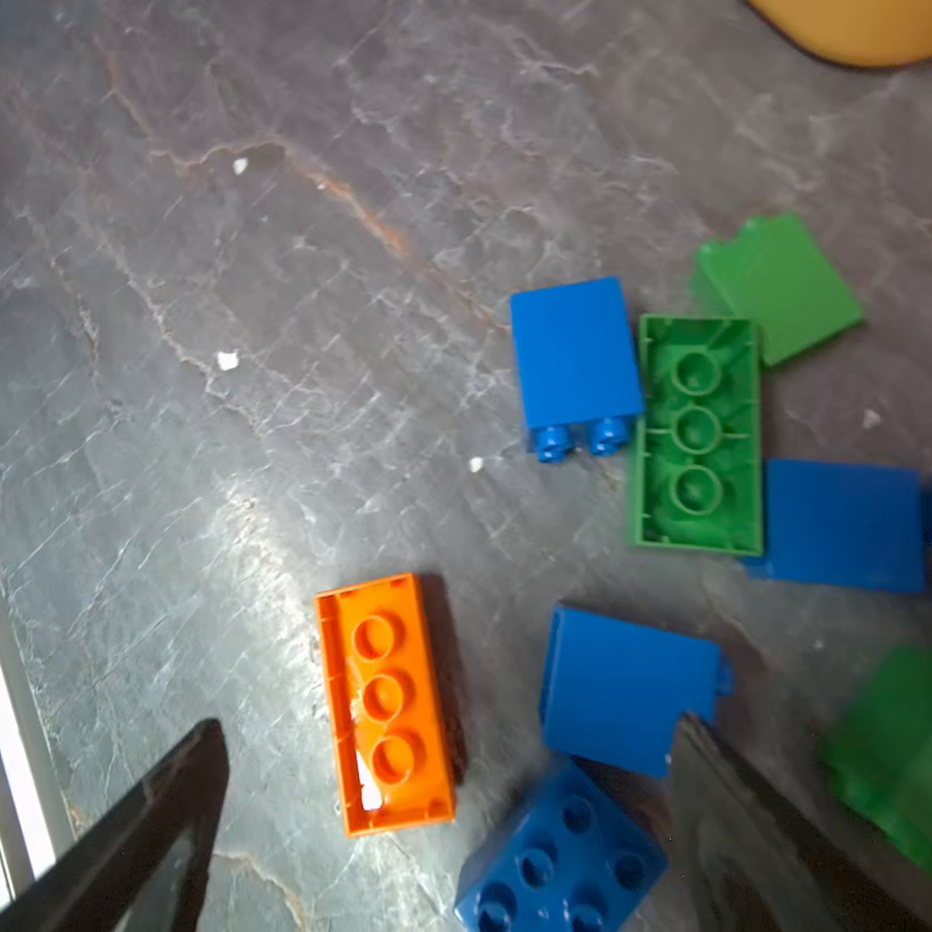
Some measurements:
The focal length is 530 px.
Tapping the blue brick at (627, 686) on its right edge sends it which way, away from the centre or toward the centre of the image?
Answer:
toward the centre
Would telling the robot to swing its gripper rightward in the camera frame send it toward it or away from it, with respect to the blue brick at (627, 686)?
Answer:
toward it
